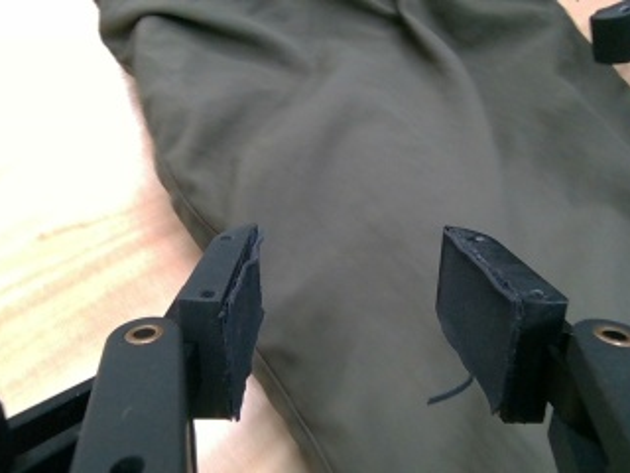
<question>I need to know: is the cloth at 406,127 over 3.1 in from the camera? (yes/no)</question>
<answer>yes</answer>
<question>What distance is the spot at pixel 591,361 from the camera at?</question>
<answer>6.0 cm</answer>
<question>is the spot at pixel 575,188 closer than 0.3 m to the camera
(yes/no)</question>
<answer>yes</answer>
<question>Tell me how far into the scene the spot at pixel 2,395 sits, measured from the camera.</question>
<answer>13.8 cm</answer>
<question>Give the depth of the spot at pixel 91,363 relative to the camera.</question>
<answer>14.7 cm</answer>
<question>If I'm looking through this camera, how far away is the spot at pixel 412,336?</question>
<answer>13.4 cm</answer>
